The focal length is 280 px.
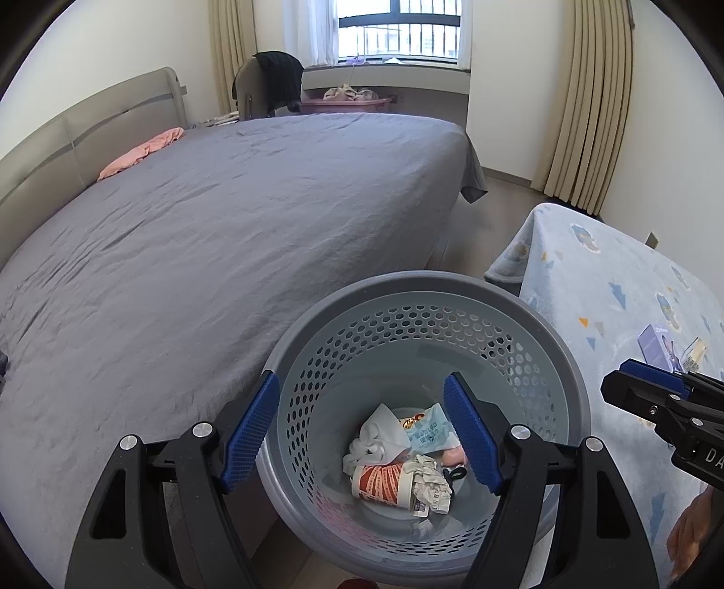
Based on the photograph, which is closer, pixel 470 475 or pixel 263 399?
pixel 263 399

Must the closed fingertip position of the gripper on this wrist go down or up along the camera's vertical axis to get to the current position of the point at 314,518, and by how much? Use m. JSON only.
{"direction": "down", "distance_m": 0.103}

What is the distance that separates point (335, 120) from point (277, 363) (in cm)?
98.4

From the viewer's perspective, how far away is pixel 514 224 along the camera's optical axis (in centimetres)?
127.0

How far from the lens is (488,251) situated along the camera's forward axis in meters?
1.11

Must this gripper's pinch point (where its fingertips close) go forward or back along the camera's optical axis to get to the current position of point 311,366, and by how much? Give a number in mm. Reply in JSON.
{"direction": "forward", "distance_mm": 124}

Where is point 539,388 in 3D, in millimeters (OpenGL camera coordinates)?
(168, -81, -218)

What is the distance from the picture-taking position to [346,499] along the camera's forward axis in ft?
1.02

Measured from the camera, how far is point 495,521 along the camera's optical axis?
0.04 meters

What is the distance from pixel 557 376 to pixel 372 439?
0.27 meters

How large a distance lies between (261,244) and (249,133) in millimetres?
889

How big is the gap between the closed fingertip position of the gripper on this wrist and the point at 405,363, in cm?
22.7

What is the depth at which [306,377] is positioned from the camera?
0.25 meters

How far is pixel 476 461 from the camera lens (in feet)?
0.26

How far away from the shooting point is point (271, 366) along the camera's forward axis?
0.669ft

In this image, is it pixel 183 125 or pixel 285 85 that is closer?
pixel 285 85

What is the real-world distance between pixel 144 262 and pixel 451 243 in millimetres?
1111

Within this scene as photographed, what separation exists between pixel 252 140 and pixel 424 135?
0.56 m

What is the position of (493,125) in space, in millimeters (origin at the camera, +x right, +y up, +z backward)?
(876, 1188, -1432)

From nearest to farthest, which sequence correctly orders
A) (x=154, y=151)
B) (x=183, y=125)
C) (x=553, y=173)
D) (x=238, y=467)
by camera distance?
1. (x=238, y=467)
2. (x=154, y=151)
3. (x=553, y=173)
4. (x=183, y=125)

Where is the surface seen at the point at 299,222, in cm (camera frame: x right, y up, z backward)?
(-8.1, 10.2, -33.5)

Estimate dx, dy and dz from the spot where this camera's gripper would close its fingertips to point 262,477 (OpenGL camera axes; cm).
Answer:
(-6.6, -7.9, -1.7)

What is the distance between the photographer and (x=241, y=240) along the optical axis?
0.31 metres

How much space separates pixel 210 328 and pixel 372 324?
164mm

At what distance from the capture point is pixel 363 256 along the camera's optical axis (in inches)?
13.68

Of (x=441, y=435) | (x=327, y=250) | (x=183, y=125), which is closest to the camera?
(x=327, y=250)

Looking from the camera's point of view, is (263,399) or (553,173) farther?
(553,173)
